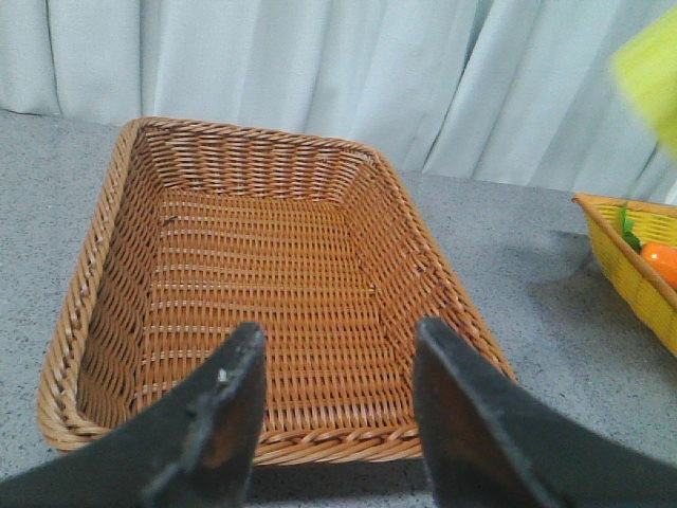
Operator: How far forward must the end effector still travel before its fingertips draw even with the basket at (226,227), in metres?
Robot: Around 0.324 metres
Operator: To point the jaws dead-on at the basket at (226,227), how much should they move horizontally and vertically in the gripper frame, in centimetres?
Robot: 9.1 centimetres to the left, then 8.0 centimetres down
